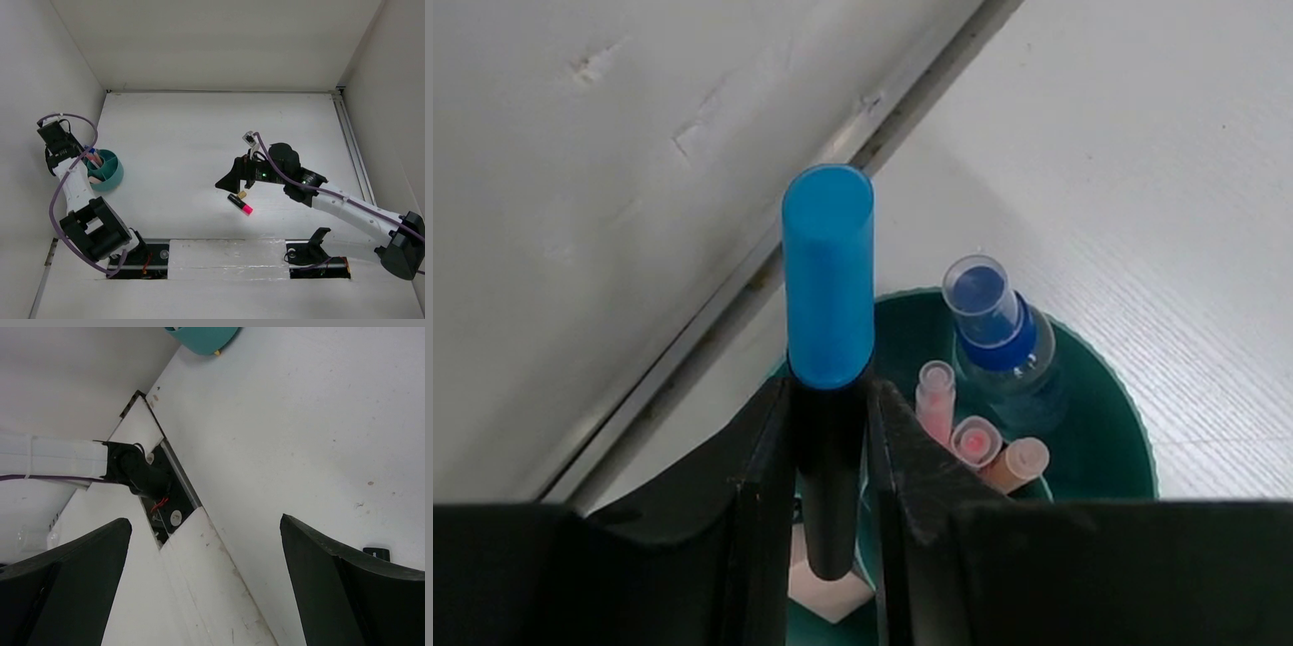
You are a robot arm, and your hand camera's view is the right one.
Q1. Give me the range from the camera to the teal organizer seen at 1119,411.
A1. 0.230 m.

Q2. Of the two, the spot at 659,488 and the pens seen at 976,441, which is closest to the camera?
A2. The spot at 659,488.

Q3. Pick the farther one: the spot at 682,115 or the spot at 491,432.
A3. The spot at 491,432.

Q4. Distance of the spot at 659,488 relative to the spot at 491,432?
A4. 0.196 m.

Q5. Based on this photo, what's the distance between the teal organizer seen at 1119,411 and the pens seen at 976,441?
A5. 0.080 m.

